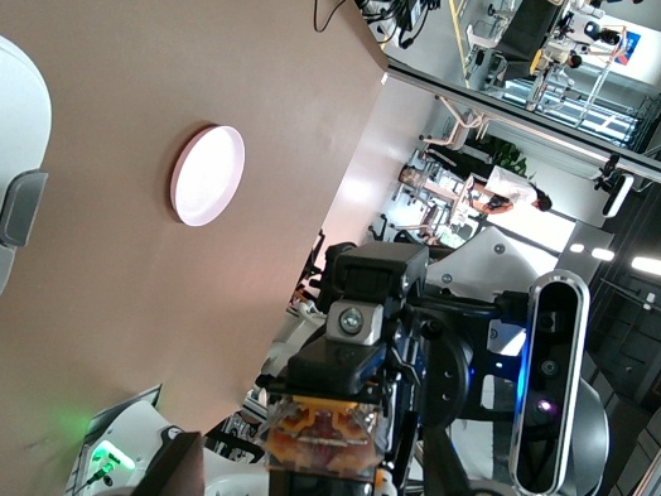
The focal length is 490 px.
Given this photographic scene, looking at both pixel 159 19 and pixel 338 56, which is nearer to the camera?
pixel 159 19

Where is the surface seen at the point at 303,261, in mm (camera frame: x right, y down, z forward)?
(-86, 45, 1574)

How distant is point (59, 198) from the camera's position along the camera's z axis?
2.010 feet

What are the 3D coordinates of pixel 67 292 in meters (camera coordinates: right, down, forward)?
(-0.369, 0.062, 0.692)

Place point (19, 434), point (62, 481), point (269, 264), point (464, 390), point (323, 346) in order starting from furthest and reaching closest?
point (269, 264) > point (62, 481) > point (19, 434) > point (464, 390) > point (323, 346)

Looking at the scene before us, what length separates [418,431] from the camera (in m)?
0.255

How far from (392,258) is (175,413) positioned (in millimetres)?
1104

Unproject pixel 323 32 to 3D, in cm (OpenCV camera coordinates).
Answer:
(-1.4, -45.2, 103.6)

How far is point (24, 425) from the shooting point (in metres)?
0.728

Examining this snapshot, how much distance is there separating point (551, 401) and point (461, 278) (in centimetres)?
9.3

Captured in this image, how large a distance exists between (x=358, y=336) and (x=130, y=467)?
0.847 metres

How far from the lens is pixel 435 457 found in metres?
0.132

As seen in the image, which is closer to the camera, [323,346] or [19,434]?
[323,346]

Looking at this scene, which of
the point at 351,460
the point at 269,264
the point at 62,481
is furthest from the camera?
the point at 269,264

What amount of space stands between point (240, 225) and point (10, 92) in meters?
0.731

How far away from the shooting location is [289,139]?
1.108 meters

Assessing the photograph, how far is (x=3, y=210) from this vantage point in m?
0.376

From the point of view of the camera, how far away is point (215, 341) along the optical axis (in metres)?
1.213

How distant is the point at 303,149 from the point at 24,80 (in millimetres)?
866

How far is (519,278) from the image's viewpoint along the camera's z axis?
0.993 feet

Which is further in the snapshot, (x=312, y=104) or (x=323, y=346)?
(x=312, y=104)

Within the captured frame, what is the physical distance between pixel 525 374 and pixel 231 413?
1.450 m

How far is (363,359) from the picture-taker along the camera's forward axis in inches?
8.06
